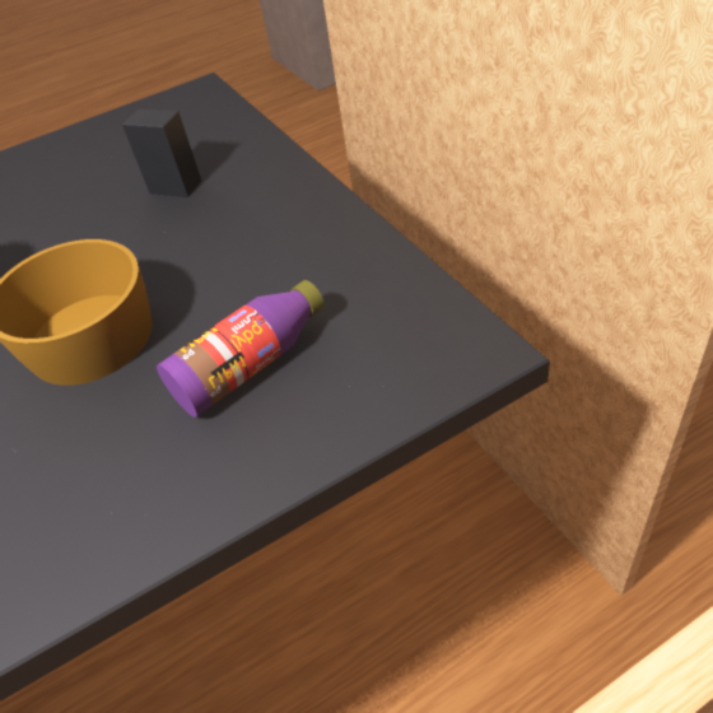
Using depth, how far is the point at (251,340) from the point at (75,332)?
about 14.2 centimeters
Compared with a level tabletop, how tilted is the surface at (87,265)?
about 82°
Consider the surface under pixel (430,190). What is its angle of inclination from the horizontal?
about 90°
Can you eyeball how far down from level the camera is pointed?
about 46°
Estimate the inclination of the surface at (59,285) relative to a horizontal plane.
about 81°
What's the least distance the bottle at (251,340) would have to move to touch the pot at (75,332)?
about 5.8 centimeters
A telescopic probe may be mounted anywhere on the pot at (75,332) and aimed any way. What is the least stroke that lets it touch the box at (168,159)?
about 15.9 centimeters
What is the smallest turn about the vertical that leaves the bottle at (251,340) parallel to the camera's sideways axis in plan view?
about 43°
